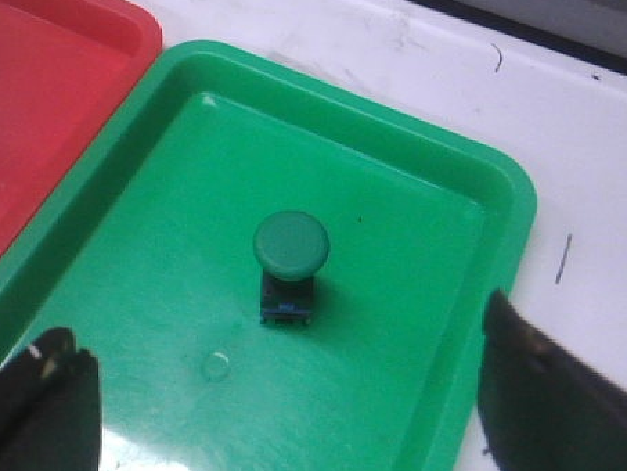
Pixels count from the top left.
lens-to-point at column 222, row 158 distance: 0.447 meters
the point at column 483, row 265 depth value: 0.411 meters
the point at column 352, row 6 z distance from camera: 0.523 meters
distance the point at column 352, row 6 to the point at column 312, row 139: 0.133 meters
